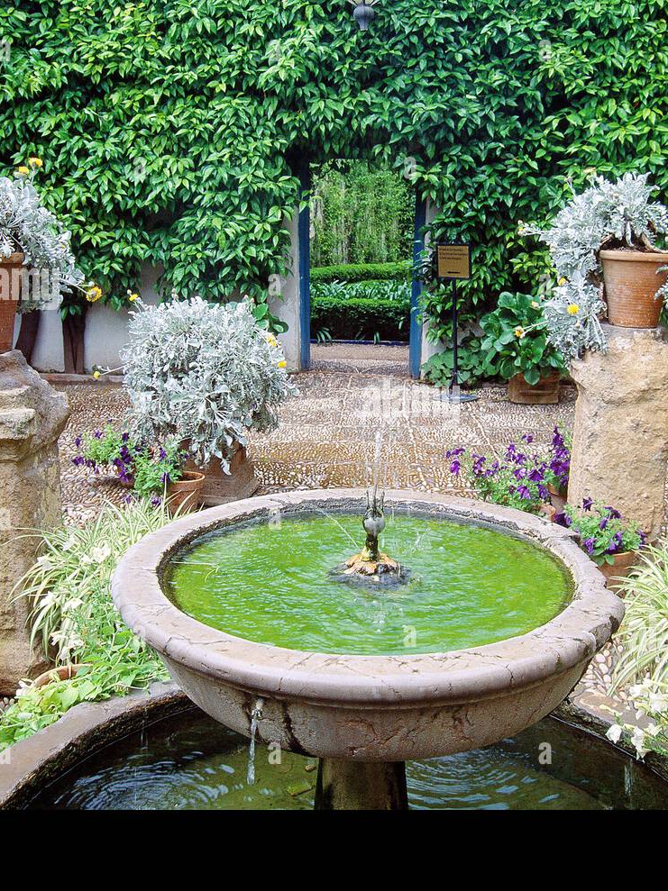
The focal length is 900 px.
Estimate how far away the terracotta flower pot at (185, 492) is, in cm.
538.3
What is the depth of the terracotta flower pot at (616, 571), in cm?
460.9
